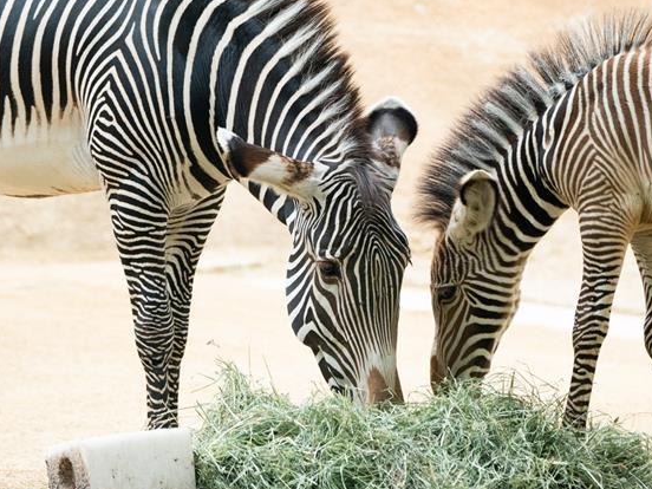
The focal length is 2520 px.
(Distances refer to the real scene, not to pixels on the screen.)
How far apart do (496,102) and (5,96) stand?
252cm

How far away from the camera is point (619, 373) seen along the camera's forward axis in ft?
73.5

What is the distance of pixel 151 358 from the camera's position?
1118 cm

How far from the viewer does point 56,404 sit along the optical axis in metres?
19.2

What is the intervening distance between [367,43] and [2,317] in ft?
26.6

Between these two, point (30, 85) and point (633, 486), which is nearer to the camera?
point (633, 486)

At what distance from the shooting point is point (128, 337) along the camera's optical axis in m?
24.5

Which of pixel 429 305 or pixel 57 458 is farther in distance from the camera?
pixel 429 305

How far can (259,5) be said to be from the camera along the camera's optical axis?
37.5 ft

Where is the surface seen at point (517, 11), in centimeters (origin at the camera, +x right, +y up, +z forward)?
(238, 289, 3127)

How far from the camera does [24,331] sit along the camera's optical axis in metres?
24.3

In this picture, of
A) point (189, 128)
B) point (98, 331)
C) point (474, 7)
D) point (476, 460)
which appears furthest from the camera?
point (474, 7)

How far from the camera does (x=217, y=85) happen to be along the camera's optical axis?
1123 cm

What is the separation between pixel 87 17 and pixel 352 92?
150 cm

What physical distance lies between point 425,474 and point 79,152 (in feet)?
11.5

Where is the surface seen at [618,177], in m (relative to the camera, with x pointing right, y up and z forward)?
(1.33, 0.30, 11.44)

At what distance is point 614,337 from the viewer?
25960 mm

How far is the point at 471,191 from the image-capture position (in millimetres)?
12201

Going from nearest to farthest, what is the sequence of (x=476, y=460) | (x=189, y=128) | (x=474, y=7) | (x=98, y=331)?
(x=476, y=460)
(x=189, y=128)
(x=98, y=331)
(x=474, y=7)

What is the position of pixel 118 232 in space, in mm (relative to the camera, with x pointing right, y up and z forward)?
(-917, 55, 11184)

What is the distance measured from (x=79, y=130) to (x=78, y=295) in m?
15.4

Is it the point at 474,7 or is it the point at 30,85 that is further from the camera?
the point at 474,7

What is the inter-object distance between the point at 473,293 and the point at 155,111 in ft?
7.12
